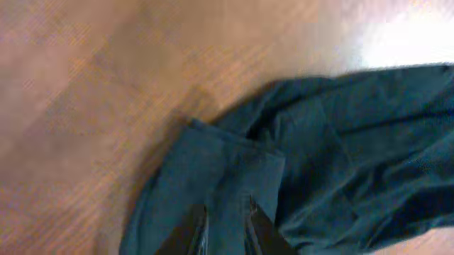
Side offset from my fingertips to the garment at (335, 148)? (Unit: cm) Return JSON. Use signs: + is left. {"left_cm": -9.2}
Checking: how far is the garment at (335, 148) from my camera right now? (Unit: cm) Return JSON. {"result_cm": 19.5}
